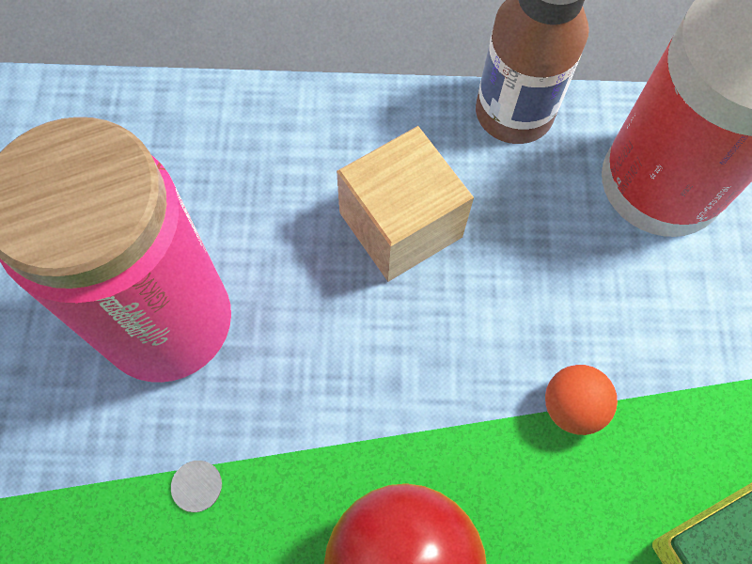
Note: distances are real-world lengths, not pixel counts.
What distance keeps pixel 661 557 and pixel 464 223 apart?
181 mm

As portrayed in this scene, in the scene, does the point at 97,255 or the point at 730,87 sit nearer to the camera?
the point at 97,255

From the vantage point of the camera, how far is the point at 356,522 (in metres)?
0.295

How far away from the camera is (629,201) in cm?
39.2

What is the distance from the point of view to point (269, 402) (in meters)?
0.367

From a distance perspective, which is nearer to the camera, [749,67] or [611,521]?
[749,67]

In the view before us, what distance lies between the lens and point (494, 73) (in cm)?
38.2

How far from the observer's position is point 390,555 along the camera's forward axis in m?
0.280

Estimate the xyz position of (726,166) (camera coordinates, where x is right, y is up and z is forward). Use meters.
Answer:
(0.156, 0.051, 0.334)

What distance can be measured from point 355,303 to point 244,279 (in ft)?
0.195

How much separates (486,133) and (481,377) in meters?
0.142

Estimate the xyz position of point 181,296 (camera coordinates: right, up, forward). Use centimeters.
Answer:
(-7.7, -0.6, 29.7)

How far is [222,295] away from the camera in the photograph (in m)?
0.354

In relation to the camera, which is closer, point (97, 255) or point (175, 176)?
point (97, 255)

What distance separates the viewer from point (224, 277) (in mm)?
391

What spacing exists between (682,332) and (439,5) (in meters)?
0.369

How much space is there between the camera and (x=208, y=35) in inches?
26.34
